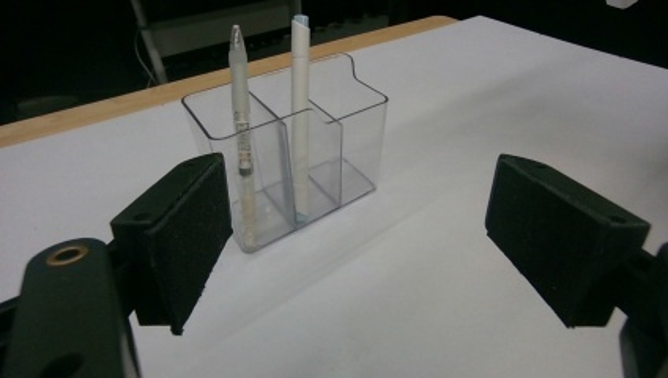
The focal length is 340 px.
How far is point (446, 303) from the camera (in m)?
0.220
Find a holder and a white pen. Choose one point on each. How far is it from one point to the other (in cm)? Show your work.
Holder: pixel (256, 199), depth: about 22.1 cm
White pen: pixel (300, 21), depth: about 23.5 cm
Gap in the image plane: about 12.5 cm
Depth gap = 23.5 - 22.1 = 1.4 cm
Straight-line distance = sqrt(gap in the image plane^2 + depth gap^2) = sqrt(12.5^2 + 1.4^2) = 12.6 cm
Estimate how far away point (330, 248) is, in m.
0.254
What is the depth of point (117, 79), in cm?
165.4
